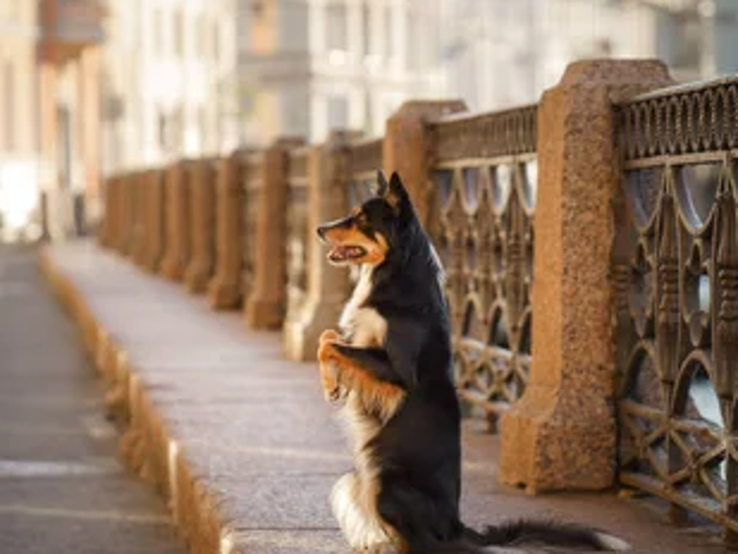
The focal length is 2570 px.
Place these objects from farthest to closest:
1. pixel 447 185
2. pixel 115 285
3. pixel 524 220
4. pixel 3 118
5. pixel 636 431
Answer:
pixel 3 118, pixel 115 285, pixel 447 185, pixel 524 220, pixel 636 431

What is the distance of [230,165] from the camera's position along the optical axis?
20926 millimetres

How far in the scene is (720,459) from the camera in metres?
7.13

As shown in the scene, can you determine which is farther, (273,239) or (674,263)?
(273,239)

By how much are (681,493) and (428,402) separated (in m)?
1.05

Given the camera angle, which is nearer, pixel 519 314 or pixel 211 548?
pixel 211 548

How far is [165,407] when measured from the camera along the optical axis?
35.6 feet

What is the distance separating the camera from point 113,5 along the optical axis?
2908 inches

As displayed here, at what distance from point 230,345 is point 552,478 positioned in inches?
297

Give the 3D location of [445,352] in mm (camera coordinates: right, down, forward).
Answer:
(194, 191, 6559)

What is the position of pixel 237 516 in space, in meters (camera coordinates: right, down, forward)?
(-0.38, 0.69, 7.36)

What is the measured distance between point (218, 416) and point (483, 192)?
1.45 meters

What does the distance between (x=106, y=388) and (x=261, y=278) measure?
235cm

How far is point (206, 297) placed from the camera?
856 inches

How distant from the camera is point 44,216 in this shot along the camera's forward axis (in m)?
56.0

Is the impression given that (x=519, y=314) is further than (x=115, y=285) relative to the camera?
No

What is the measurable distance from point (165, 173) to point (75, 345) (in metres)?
9.21

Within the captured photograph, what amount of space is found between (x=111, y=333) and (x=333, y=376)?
9838mm

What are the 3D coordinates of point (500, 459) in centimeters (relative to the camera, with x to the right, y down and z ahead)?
(43, 60, 848)

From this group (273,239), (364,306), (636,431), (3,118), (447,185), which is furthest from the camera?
(3,118)

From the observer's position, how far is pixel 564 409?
793cm

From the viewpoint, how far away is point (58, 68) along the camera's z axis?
240 ft

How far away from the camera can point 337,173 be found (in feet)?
48.7
